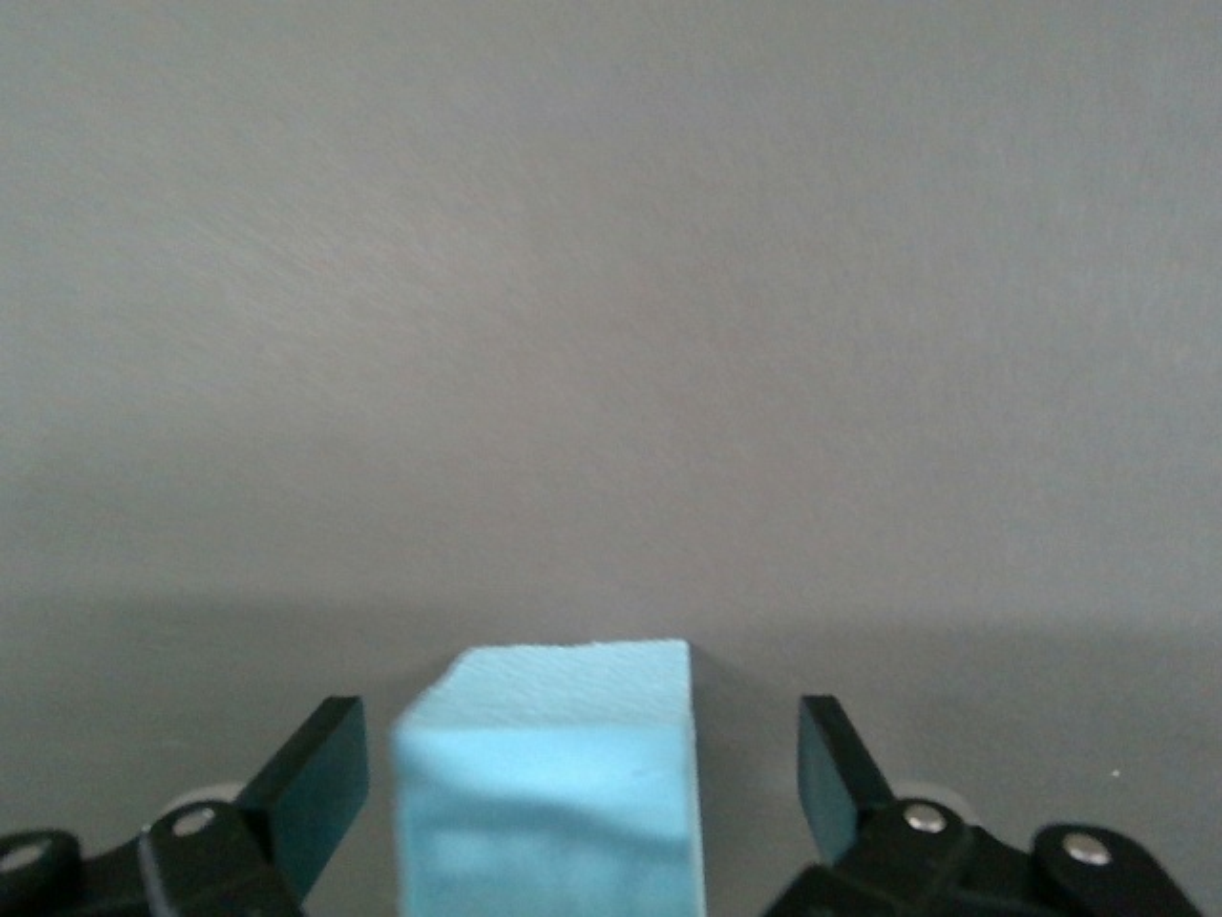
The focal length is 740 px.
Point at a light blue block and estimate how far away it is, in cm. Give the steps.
Location: (545, 763)
Endpoints: (397, 788), (695, 778)
Span in the image = sqrt((695 - 397)^2 + (788 - 778)^2) = 298 px
Physical span: about 5.5 cm
Distance = focal length * physical span / span in the image = 740 * 5.5 / 298 = 13.7 cm
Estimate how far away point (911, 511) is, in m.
0.188
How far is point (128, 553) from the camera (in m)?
0.199
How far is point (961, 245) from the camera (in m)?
0.186
